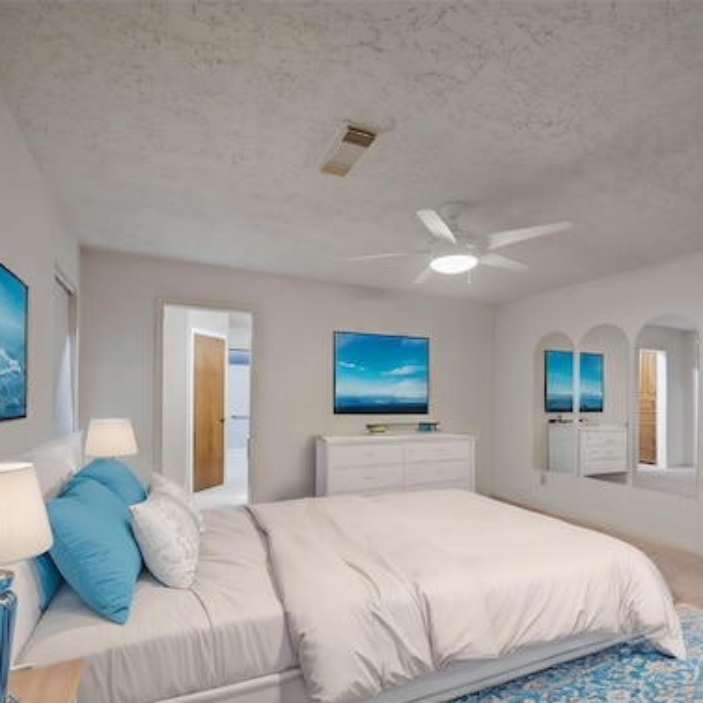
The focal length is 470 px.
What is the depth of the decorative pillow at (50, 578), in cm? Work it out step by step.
Edges: (38, 555), (47, 609)
True span ~ 20.2 cm
Span in pixels = sqrt((47 - 38)**2 + (609 - 555)**2) = 55 px
Distance from the camera = focal length * true span / span in pixels = 470 * 20.2 / 55 = 172.6 cm
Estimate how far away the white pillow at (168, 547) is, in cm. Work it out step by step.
Edges: (154, 493), (187, 589)
True span ~ 40.6 cm
Span in pixels = sqrt((187 - 154)**2 + (589 - 493)**2) = 102 px
Distance from the camera = focal length * true span / span in pixels = 470 * 40.6 / 102 = 187.1 cm
